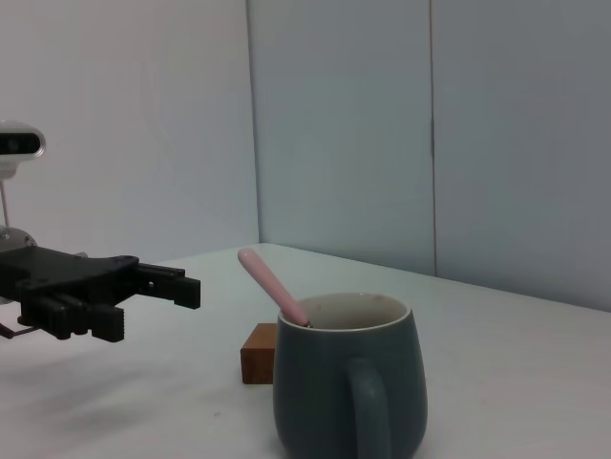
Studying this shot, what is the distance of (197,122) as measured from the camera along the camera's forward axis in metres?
0.948

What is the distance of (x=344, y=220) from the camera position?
0.883 metres

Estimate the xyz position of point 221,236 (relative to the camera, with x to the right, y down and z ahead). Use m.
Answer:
(-0.158, 0.011, 1.011)

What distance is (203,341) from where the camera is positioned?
22.12 inches

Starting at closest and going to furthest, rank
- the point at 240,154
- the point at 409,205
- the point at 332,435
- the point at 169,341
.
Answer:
the point at 332,435, the point at 169,341, the point at 409,205, the point at 240,154

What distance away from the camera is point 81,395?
0.456 metres

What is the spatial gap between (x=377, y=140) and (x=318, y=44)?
18.1 centimetres

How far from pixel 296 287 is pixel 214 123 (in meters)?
0.367

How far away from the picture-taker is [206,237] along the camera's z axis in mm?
991

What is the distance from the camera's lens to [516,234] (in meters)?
0.663

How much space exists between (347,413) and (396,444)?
0.034 metres

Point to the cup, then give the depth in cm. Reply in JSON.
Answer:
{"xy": [348, 383], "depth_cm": 29.7}

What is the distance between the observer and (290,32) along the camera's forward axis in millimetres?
907

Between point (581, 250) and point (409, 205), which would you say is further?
point (409, 205)

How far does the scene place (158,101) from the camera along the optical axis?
2.953ft

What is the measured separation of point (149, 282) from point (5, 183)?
1.522 ft

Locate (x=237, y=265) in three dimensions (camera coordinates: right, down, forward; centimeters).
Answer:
(-11.5, 5.4, 89.0)
